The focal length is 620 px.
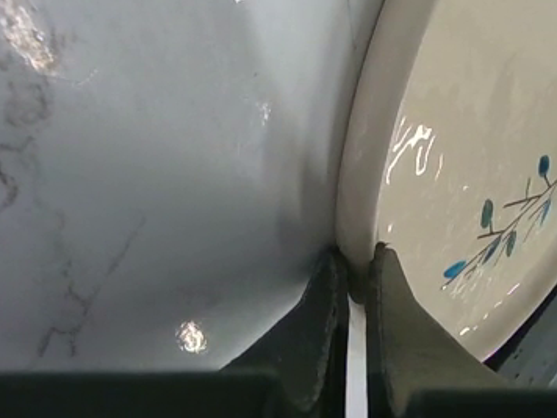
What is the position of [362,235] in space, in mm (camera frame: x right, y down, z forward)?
(19, 6, 137)

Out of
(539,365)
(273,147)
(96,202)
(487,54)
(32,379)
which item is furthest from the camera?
(539,365)

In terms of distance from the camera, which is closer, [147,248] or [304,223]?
[147,248]

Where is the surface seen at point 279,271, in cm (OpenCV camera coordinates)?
(0.1, 1.4, 14.0)

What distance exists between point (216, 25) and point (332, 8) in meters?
0.027

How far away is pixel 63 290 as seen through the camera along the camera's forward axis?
10.2cm

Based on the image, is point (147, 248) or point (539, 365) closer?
point (147, 248)

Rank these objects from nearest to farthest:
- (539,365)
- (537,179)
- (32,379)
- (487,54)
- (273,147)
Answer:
(32,379), (273,147), (487,54), (537,179), (539,365)

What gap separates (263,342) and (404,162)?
2.68 inches

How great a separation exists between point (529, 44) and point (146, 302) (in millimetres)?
123

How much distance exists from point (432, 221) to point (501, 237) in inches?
2.21

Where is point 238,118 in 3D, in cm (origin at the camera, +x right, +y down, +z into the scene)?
(-0.7, -1.6, 11.0)

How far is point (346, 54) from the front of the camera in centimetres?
12.2

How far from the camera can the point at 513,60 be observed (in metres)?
0.160

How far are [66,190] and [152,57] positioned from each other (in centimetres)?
2.3

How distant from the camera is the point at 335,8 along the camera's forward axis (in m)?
0.114

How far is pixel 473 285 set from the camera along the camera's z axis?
0.684 feet

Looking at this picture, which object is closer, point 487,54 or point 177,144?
point 177,144

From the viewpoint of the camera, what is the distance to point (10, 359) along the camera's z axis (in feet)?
0.331

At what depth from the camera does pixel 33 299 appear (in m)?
0.099

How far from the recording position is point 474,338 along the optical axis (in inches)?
9.19

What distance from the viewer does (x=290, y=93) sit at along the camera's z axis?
0.116 m

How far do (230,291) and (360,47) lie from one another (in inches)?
2.25
